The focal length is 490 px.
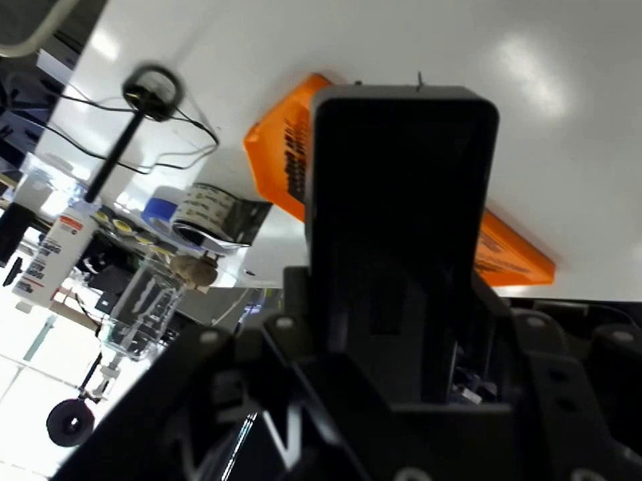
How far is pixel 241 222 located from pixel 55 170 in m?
0.41

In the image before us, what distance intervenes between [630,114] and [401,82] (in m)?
0.12

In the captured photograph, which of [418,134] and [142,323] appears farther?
[142,323]

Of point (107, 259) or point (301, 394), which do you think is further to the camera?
point (107, 259)

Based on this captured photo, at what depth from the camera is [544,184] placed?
0.34 meters

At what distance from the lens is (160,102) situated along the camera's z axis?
43.4 cm

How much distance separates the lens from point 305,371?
0.10 metres

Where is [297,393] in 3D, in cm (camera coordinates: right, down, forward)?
(-0.5, 3.1, 9.8)

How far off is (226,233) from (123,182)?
0.702ft

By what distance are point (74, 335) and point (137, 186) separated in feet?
15.59

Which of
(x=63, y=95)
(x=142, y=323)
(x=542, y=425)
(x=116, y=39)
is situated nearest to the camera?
(x=542, y=425)

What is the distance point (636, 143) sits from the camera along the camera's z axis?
0.28m

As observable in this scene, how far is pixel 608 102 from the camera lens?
0.858 feet

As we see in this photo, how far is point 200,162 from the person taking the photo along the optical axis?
527 mm

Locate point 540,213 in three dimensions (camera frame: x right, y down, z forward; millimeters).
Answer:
(159, -20, 370)

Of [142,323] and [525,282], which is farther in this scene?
[142,323]

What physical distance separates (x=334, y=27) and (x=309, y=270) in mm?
190

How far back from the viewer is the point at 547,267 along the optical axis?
41.9 cm

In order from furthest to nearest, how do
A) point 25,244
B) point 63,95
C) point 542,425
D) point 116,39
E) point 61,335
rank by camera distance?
point 61,335 → point 25,244 → point 63,95 → point 116,39 → point 542,425

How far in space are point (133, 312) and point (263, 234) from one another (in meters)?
0.49

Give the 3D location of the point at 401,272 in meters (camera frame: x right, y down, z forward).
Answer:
(0.024, 0.010, 0.147)

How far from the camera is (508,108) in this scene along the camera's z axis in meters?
0.29

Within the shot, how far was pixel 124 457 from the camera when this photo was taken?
0.262 ft
